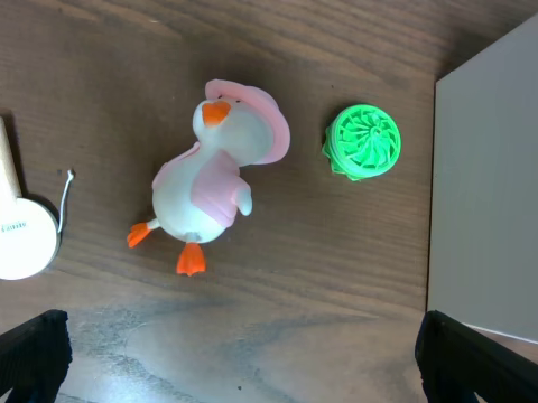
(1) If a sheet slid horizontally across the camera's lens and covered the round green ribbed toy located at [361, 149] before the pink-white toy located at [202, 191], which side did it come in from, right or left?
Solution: Right
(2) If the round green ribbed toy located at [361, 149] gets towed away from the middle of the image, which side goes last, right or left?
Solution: Left
